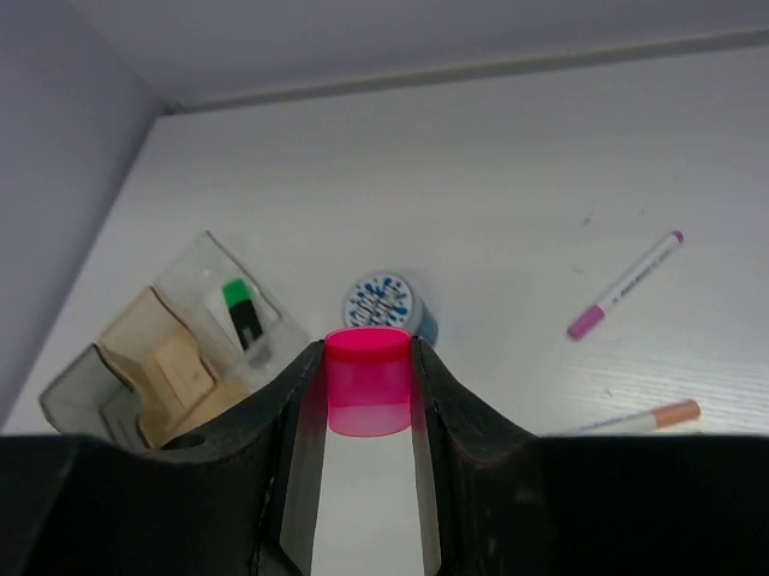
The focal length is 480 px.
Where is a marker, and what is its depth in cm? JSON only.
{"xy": [666, 246], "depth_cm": 38.6}
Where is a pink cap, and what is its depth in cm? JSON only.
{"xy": [594, 315], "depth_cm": 38.2}
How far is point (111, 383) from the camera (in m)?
0.523
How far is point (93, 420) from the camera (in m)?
0.516
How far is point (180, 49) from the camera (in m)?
0.666
